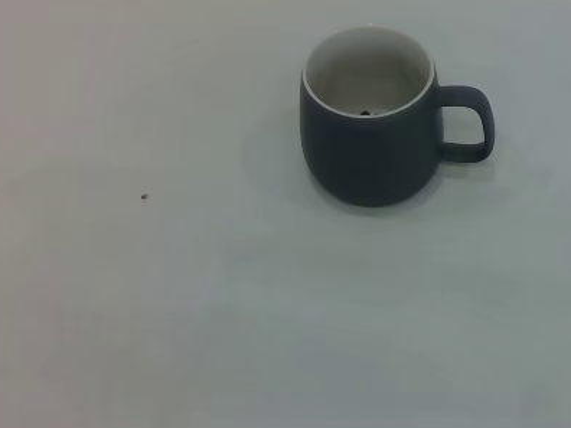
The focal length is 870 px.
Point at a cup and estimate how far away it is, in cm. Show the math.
Position in the image: (371, 95)
Endpoints: (346, 30), (423, 185)
Span in the image = sqrt((423 - 346)**2 + (185 - 30)**2) = 173 px
True span ~ 11.1 cm
Distance from the camera = focal length * true span / span in the image = 870 * 11.1 / 173 = 55.8 cm
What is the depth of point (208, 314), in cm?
54.6
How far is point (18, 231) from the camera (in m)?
0.581
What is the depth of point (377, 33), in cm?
57.0
